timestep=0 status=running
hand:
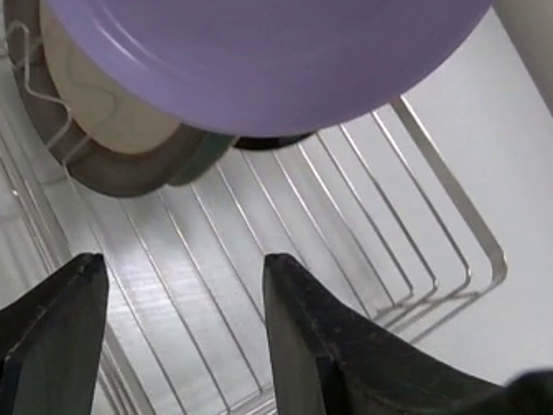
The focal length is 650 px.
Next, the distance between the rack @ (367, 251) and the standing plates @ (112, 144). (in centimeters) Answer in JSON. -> {"answer_cm": 26.3}
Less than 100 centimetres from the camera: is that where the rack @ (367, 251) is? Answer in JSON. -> {"answer": true}
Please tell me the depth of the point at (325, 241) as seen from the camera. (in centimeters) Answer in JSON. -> {"answer_cm": 55.9}
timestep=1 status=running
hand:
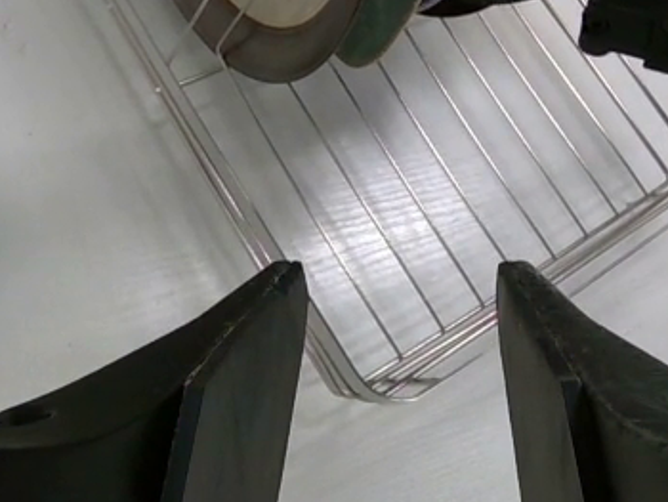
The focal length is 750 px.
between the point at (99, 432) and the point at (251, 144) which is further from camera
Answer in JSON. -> {"answer": "point at (251, 144)"}
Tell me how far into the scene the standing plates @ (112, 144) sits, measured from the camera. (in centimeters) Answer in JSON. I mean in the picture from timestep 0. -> {"answer_cm": 41.3}
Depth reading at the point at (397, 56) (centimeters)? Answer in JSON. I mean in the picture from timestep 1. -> {"answer_cm": 48.6}
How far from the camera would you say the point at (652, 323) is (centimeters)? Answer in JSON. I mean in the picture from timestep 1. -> {"answer_cm": 47.1}
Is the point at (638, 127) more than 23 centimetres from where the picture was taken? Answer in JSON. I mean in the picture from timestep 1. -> {"answer": true}
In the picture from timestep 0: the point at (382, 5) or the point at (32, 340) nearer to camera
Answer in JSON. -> {"answer": "point at (32, 340)"}
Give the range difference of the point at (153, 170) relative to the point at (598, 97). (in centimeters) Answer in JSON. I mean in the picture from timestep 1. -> {"answer_cm": -9.4}
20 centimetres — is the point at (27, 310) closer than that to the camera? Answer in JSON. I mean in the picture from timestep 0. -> {"answer": true}
